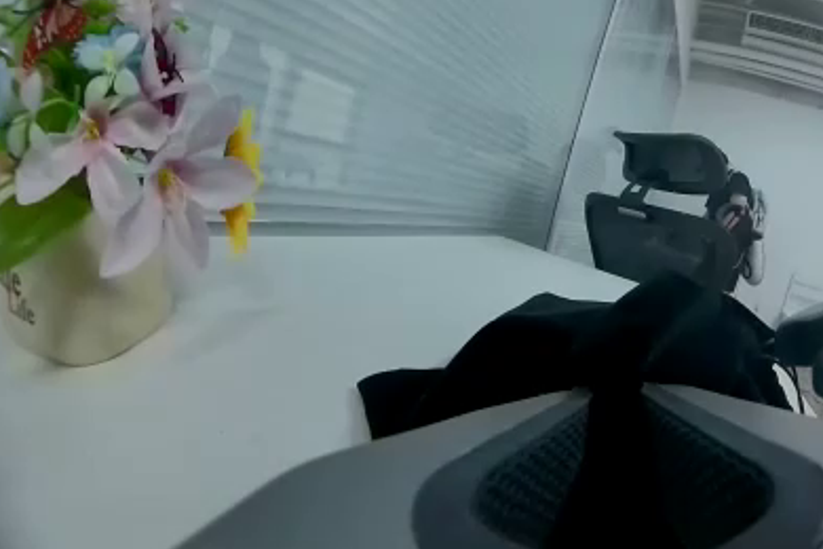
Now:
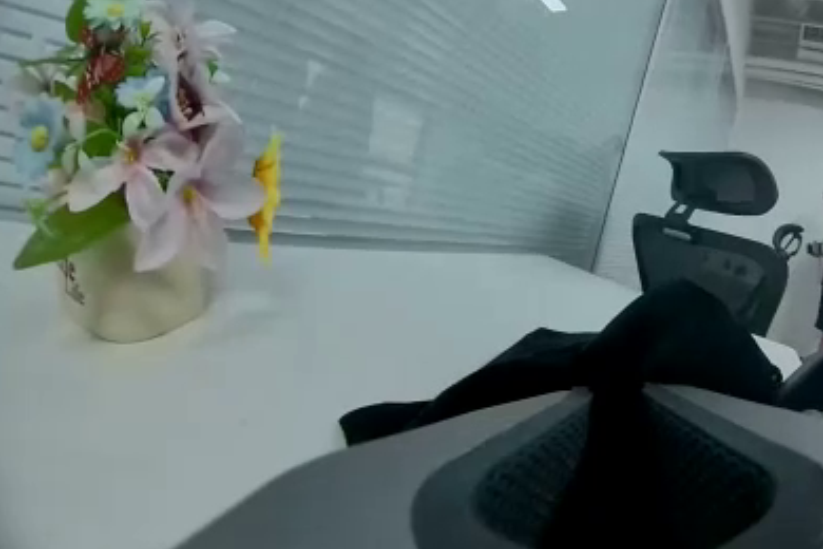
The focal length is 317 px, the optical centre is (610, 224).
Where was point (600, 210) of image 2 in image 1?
[552, 189]
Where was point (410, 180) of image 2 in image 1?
[358, 160]
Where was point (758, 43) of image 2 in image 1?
[704, 27]
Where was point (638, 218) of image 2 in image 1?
[591, 197]
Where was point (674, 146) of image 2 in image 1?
[629, 127]
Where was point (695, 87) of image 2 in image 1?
[644, 68]
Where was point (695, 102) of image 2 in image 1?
[643, 83]
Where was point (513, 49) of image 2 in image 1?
[467, 22]
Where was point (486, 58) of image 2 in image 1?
[439, 30]
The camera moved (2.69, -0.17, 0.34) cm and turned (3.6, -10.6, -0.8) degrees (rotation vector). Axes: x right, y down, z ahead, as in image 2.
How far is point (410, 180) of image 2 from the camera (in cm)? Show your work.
In image 1: (358, 160)
Lens distortion: too large to triangulate
Depth by eye ≈ 45.6 cm
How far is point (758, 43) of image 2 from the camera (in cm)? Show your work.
In image 1: (704, 27)
Lens distortion: too large to triangulate
Depth by eye ≈ 275.9 cm
